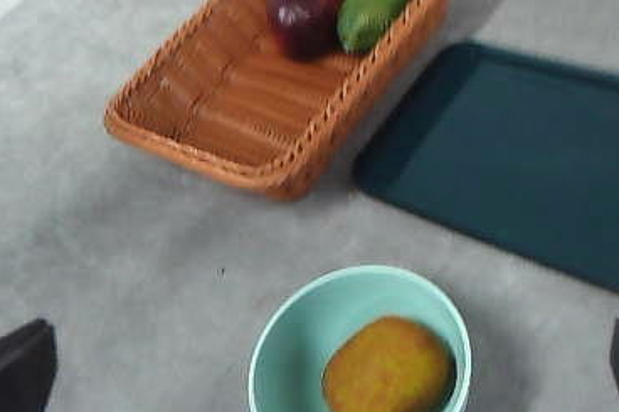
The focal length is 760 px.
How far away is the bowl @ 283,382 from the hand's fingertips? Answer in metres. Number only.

0.323

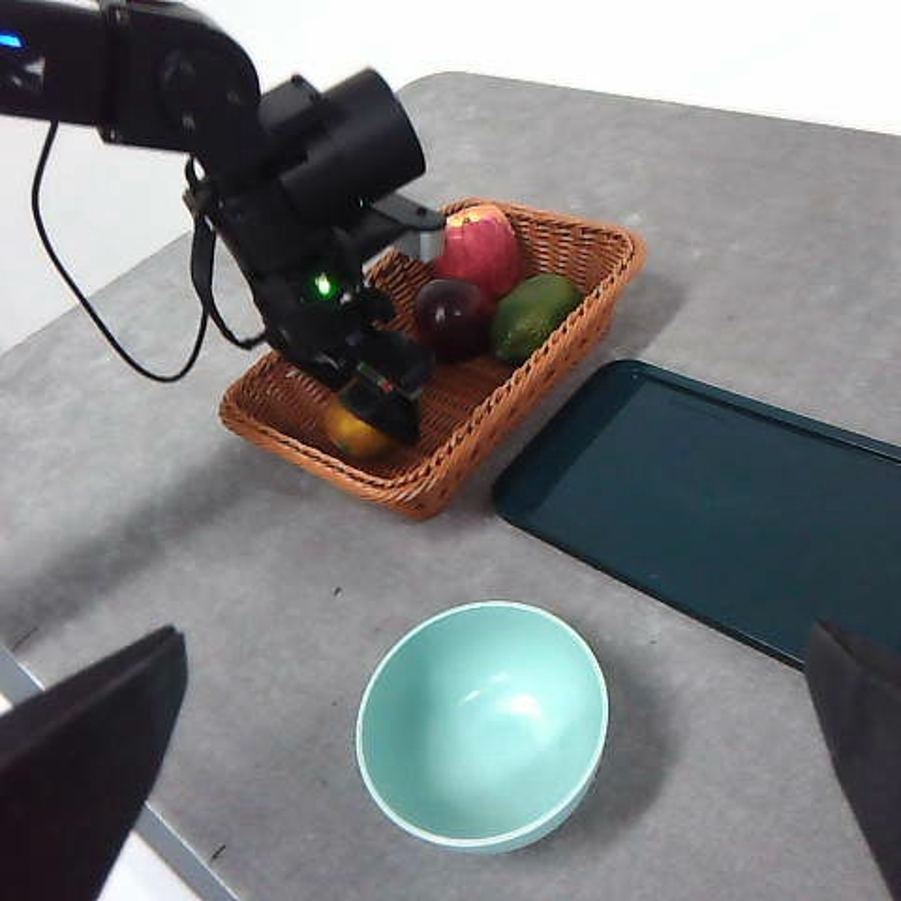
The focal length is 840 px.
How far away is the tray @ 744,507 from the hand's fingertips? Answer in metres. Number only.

0.412

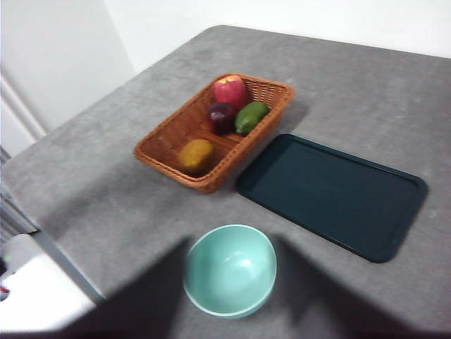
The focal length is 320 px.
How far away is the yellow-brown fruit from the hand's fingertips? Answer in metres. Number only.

0.430

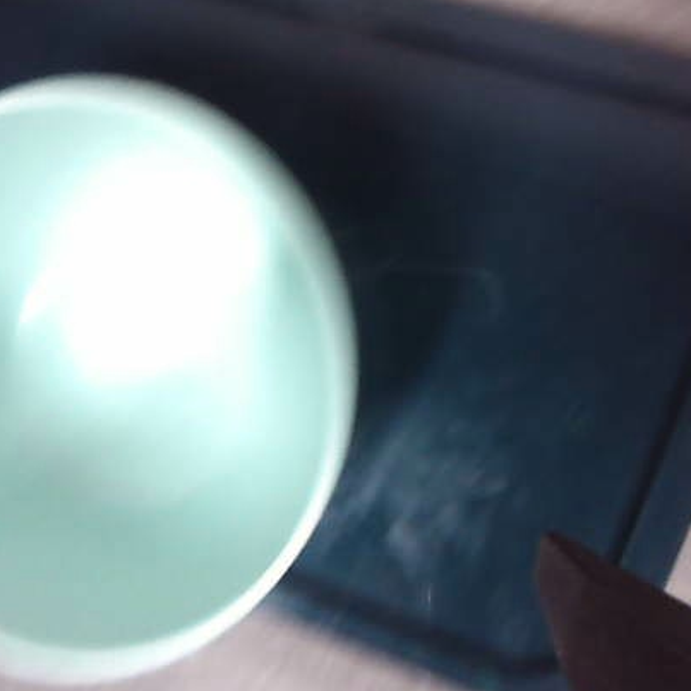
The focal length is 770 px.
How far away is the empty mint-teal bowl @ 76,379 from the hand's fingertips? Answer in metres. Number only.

0.113

